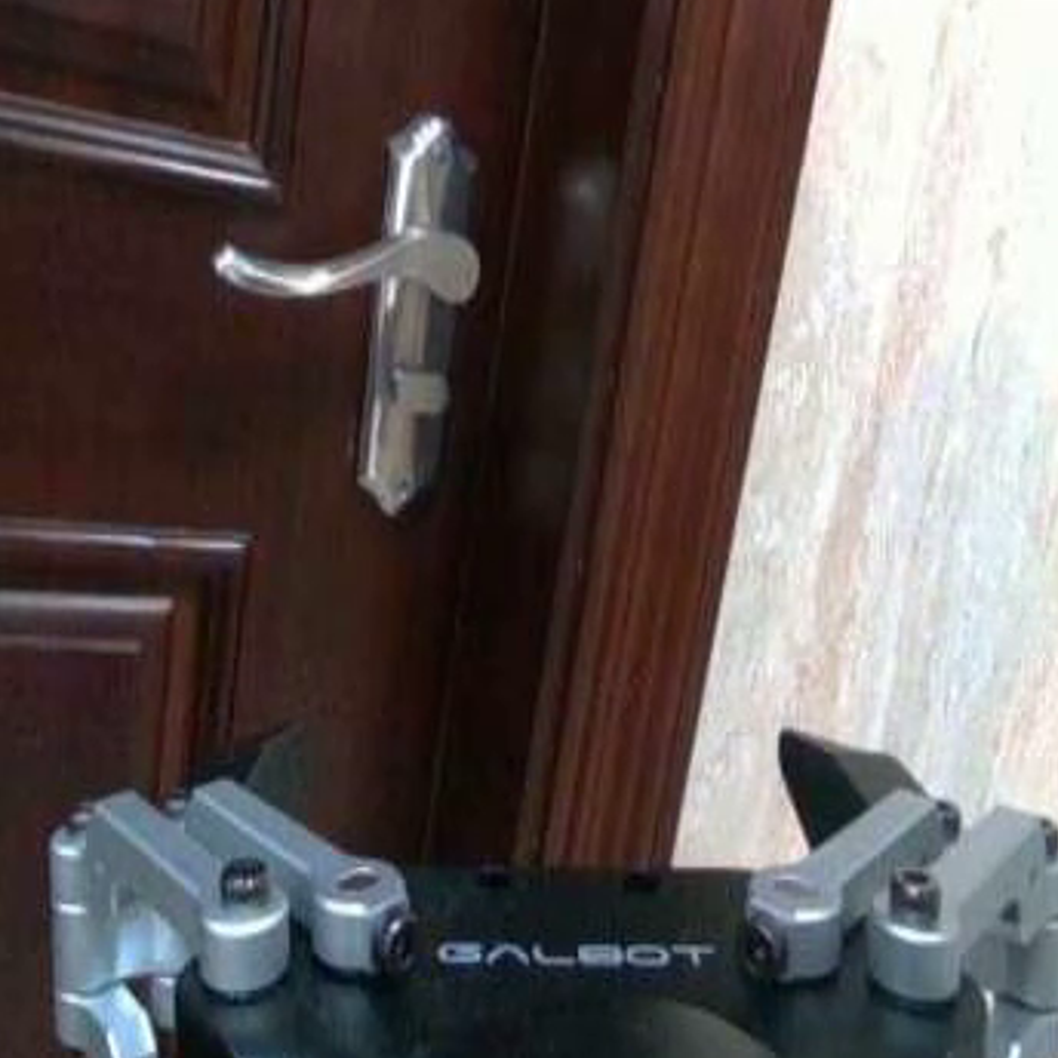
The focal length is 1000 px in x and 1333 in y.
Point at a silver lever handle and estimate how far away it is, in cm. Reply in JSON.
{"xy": [435, 259], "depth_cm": 45.3}
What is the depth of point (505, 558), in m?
0.505
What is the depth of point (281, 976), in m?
0.132
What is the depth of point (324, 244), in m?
0.483
